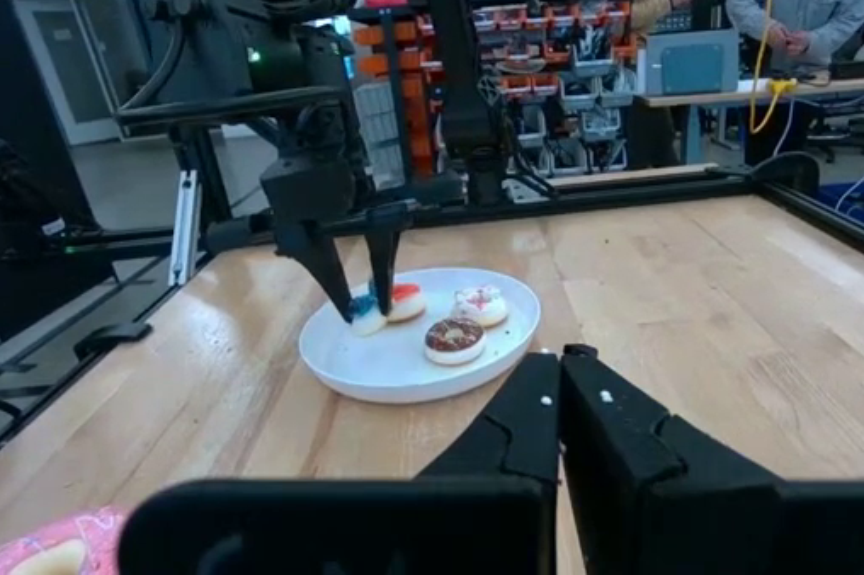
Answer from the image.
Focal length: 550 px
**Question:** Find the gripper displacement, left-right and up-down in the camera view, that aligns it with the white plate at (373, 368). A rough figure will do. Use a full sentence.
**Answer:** Aiming the tool tip at the white plate without moving forward requires 0.11 m left and 0.16 m down.

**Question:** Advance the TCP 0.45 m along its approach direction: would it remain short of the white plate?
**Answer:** No.

